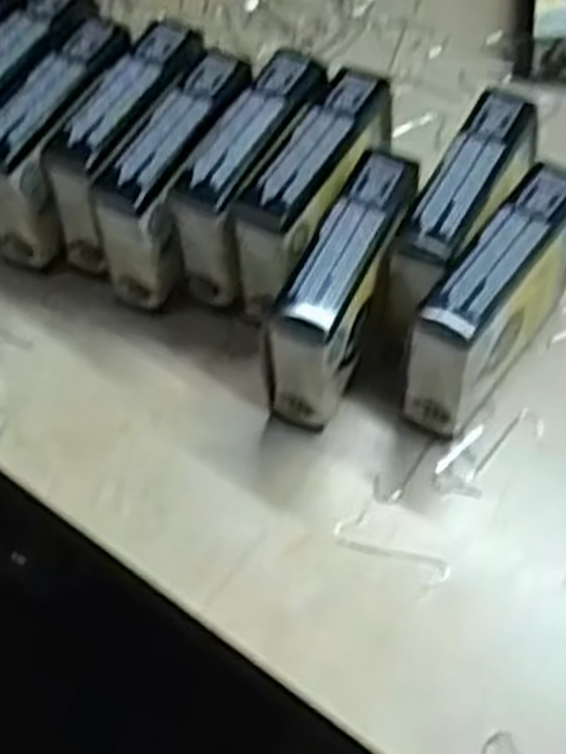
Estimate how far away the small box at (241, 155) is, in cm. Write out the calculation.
Endpoints: (288, 48), (190, 293)
Real span ≈ 8.9 cm
Span in pixels = √((288 − 190)² + (293 − 48)²) = 264 px
Focal length ≈ 1060 px
Depth = focal length × real span / span in pixels = 1060 × 8.9 / 264 = 35.7 cm
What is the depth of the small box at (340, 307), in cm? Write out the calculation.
Endpoints: (377, 150), (285, 420)
Real span ≈ 9.1 cm
Span in pixels = √((377 − 285)² + (420 − 150)²) = 285 px
Depth = focal length × real span / span in pixels = 1060 × 9.1 / 285 = 33.8 cm
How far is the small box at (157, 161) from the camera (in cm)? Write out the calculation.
Endpoints: (209, 50), (119, 299)
Real span ≈ 9.1 cm
Span in pixels = √((209 − 119)² + (299 − 50)²) = 265 px
Depth = focal length × real span / span in pixels = 1060 × 9.1 / 265 = 36.4 cm
